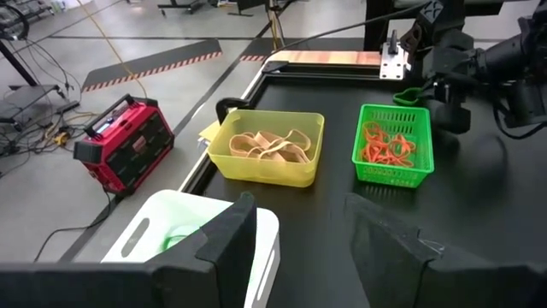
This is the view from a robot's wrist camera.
1. How far must the fingertips go to be at the yellow basket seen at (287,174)?
(A) 0.178 m
(B) 0.340 m
B
